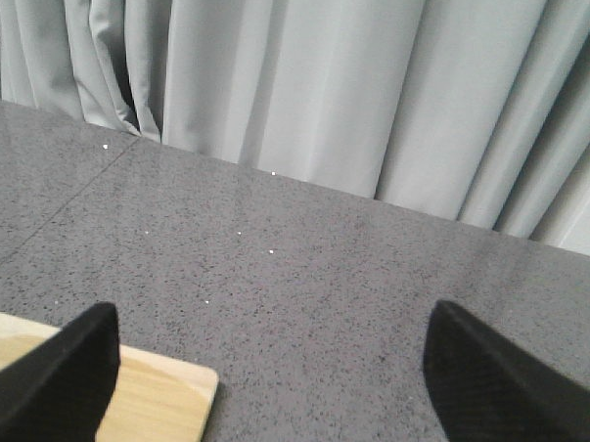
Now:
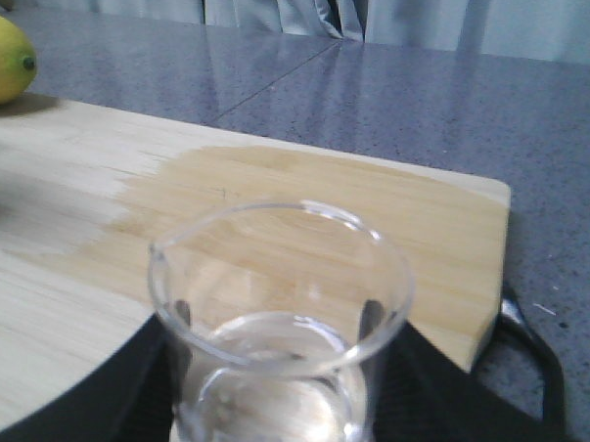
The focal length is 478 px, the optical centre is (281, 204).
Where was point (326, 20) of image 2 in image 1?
[125, 119]
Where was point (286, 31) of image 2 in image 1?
[88, 120]
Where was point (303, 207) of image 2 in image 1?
hidden
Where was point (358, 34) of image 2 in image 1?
[156, 136]
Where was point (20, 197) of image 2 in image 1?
out of view
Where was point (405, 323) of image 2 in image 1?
on the gripper
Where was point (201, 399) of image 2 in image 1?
out of view
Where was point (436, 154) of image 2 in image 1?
[187, 316]
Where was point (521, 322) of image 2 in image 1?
out of view
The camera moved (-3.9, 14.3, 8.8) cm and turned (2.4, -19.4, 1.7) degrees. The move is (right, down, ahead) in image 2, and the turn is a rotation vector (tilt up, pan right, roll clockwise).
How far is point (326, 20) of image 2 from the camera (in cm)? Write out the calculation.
Match in image 1: (125, 119)
Lens distortion: small
Corrected for the turn = (125, 119) rotated by (-2.4, 19.4, -1.7) degrees = (290, 145)
Disparity in y = 145 − 20 = 125 px
Pixels from centre = 145 − 204 = -59 px
Depth = (focal length × move down − pixels from centre × move ahead) ÷ disparity = (478 × 14.3 − (-59) × 8.8) ÷ 125 = (6835.4 − (-519.2)) ÷ 125 = 7354.6 ÷ 125 = 58.8 cm
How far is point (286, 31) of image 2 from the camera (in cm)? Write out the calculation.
Match in image 1: (88, 120)
Lens distortion: small
Corrected for the turn = (88, 120) rotated by (-2.4, 19.4, -1.7) degrees = (258, 149)
Disparity in y = 149 − 31 = 118 px
Pixels from centre = 149 − 204 = -55 px
Depth = (focal length × move down − pixels from centre × move ahead) ÷ disparity = (478 × 14.3 − (-55) × 8.8) ÷ 118 = (6835.4 − (-484)) ÷ 118 = 7319.4 ÷ 118 = 62.0 cm
